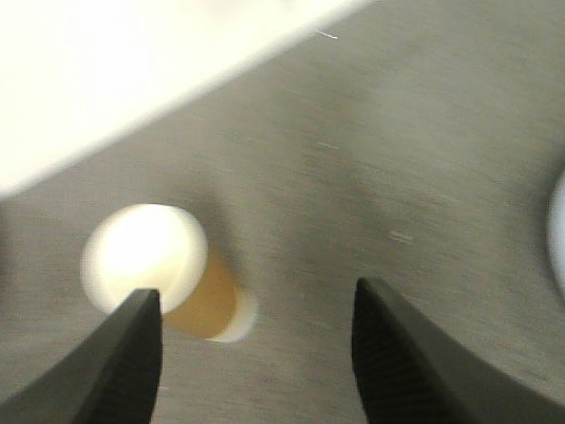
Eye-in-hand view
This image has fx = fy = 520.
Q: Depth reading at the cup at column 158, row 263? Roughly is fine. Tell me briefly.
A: Roughly 36 cm.
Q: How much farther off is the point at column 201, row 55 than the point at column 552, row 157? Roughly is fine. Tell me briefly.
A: Estimated 16 cm.
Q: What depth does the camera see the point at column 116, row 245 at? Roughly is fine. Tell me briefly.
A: Its depth is about 38 cm.
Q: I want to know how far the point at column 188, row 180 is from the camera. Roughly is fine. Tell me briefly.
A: I'd say 53 cm.
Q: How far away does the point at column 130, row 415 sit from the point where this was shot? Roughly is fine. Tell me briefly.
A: It's 9 cm away.
